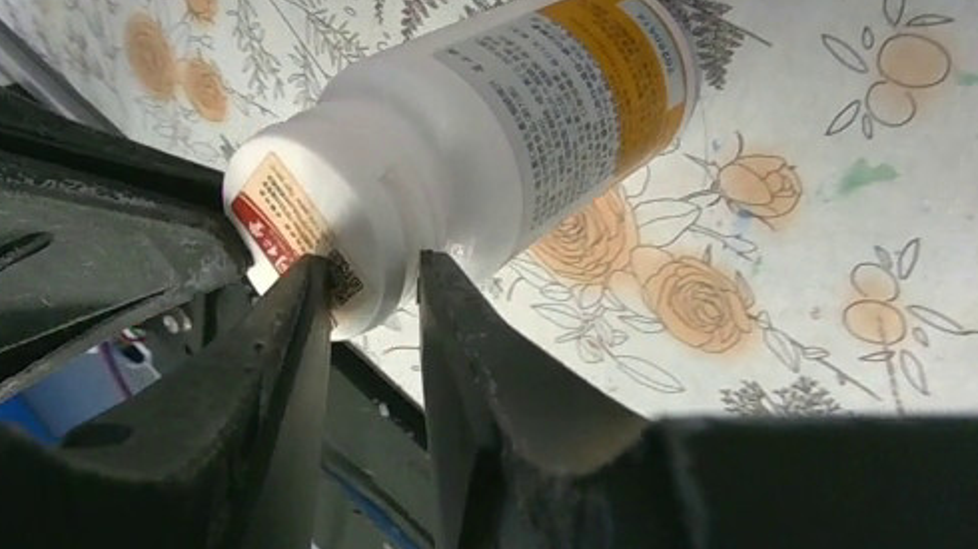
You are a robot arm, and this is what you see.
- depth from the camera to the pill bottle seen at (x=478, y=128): 15.4 cm
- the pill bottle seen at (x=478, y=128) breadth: 4.6 cm
